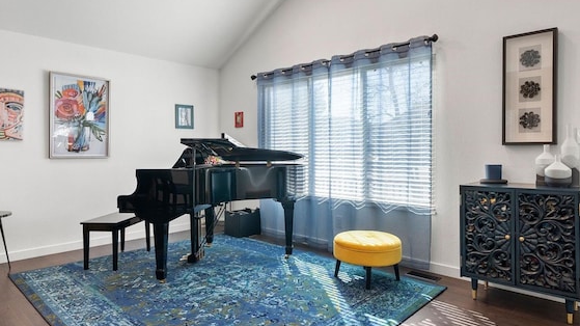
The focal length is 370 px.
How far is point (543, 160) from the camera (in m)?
2.547
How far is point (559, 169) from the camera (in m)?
2.393
